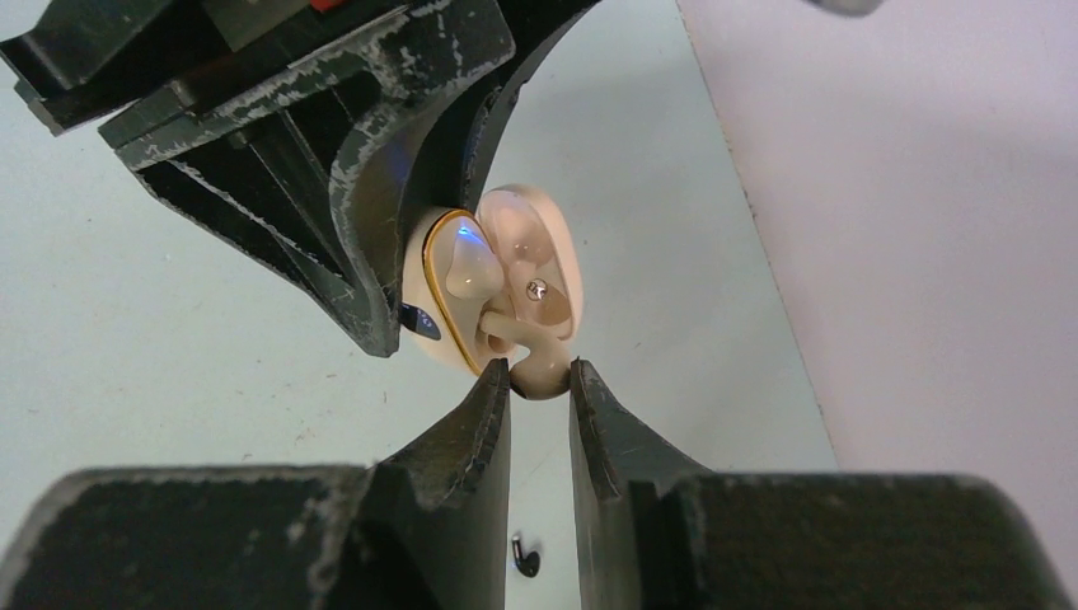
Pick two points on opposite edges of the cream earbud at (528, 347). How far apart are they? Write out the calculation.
Actual size ≈ 2.4 cm
Edge pixels: (511, 318), (555, 395)
Size in the image = √((555 − 511)² + (395 − 318)²) = 89 px
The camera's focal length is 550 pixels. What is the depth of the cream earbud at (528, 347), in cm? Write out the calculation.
Distance from the camera = focal length × actual size / size in the image = 550 × 2.4 / 89 = 14.8 cm
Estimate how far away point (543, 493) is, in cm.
42.0
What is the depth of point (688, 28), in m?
0.589
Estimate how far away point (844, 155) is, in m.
0.537
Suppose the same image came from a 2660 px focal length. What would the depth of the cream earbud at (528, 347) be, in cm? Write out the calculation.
Distance from the camera = focal length × actual size / size in the image = 2660 × 2.4 / 89 = 71.7 cm
